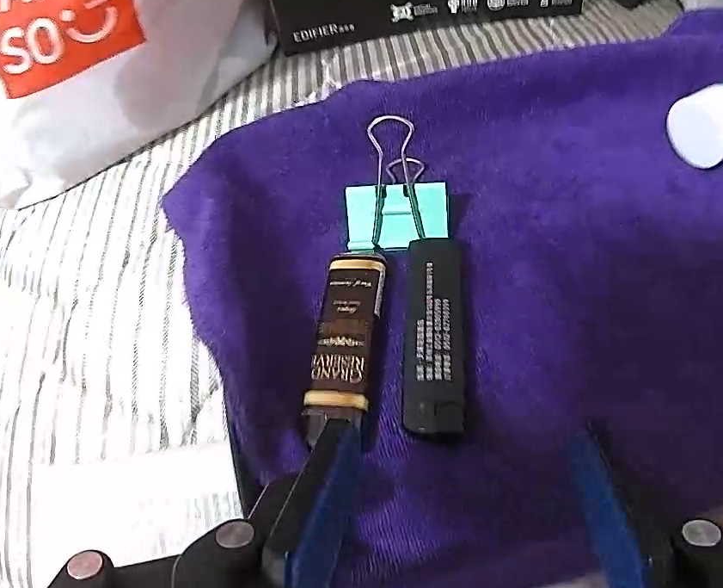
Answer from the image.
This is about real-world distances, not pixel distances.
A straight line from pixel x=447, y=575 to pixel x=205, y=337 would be 0.111 meters long.
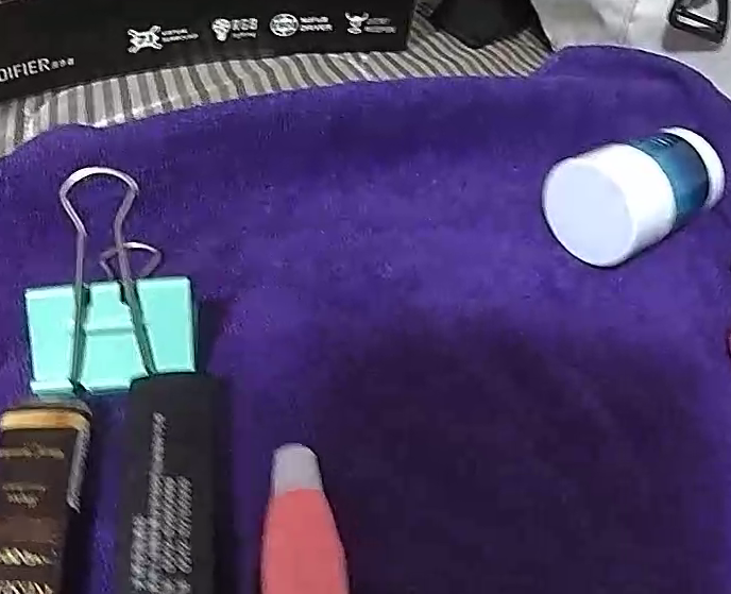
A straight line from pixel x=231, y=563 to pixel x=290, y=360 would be 0.057 meters long.
